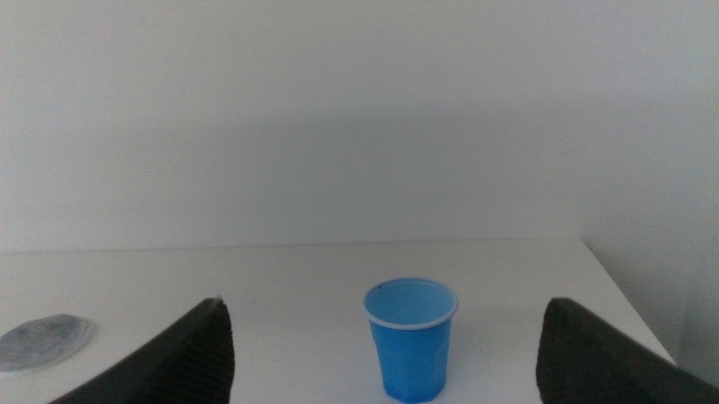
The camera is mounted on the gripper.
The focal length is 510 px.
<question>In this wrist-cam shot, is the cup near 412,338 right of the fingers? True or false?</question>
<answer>true</answer>
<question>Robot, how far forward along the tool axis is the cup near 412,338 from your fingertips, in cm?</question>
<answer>19.7 centimeters</answer>
